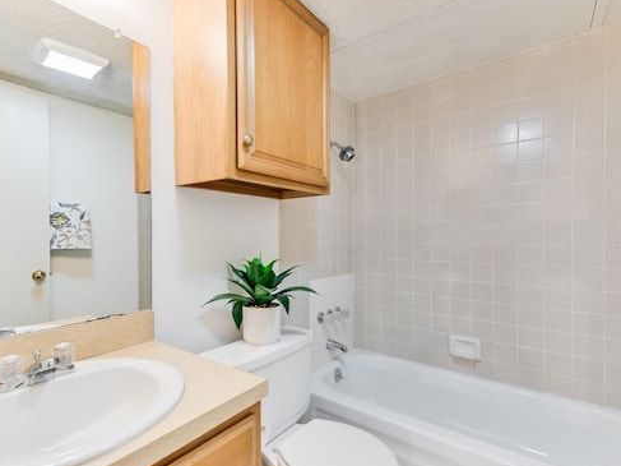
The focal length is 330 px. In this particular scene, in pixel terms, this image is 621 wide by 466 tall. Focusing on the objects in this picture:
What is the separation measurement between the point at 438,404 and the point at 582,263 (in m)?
1.10

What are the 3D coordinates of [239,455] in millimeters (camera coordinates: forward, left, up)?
(745, 168, -517)

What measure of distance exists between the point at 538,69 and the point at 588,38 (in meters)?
0.21

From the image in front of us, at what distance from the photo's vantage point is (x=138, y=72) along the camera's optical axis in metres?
1.10

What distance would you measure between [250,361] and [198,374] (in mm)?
319

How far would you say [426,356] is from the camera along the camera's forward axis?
83.4 inches

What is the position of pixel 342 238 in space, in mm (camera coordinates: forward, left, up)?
(2306, -217, -39)

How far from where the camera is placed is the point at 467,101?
200 cm

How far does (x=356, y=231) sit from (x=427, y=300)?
0.67 meters

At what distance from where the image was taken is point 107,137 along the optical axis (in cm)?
103

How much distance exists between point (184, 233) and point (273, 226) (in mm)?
507

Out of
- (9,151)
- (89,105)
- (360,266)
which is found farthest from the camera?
(360,266)

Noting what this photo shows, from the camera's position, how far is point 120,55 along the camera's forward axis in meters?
1.06

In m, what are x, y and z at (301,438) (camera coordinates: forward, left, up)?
(1.25, 0.04, -0.79)

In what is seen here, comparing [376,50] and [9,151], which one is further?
[376,50]

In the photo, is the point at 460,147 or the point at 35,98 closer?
the point at 35,98

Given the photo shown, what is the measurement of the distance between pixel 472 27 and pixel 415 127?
0.65m

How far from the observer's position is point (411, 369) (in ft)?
6.92

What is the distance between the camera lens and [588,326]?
1.68m

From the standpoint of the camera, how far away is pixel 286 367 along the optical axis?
129 cm

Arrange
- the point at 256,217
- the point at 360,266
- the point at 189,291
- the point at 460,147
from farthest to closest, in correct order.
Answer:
the point at 360,266, the point at 460,147, the point at 256,217, the point at 189,291

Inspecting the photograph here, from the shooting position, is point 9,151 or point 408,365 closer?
point 9,151

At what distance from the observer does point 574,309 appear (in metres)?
1.71
